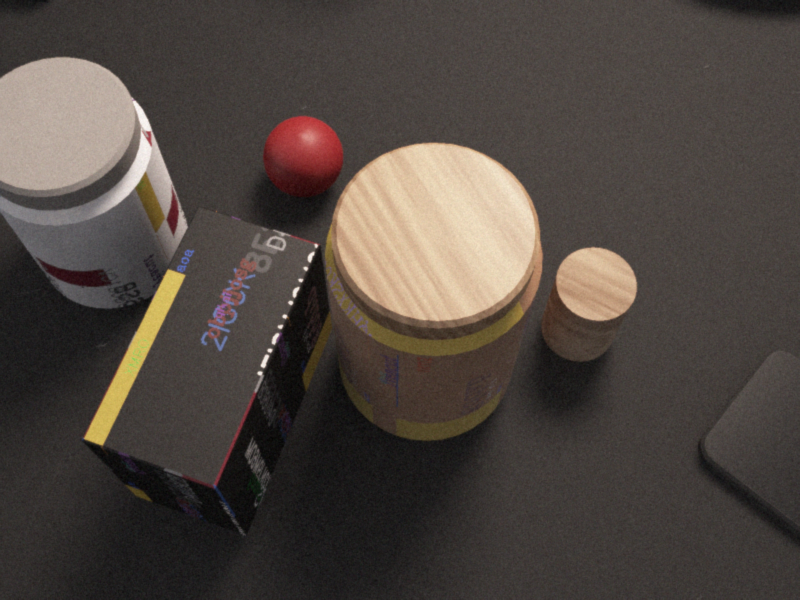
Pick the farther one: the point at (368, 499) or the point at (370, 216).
the point at (368, 499)

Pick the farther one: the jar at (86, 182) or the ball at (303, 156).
the ball

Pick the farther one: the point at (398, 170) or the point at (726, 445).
the point at (726, 445)

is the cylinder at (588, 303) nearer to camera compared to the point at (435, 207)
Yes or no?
no

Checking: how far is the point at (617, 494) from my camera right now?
18.3 in

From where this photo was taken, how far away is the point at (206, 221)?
16.5 in

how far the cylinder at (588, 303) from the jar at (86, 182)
8.5 in

